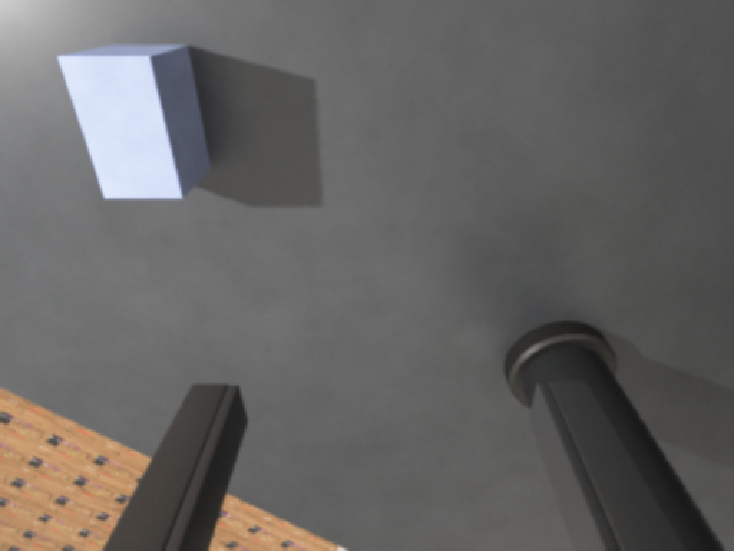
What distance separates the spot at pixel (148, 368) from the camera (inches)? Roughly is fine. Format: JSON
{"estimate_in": 16}
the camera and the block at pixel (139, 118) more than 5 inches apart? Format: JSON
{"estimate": true}
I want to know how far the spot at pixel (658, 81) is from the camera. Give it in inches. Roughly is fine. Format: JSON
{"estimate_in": 11}
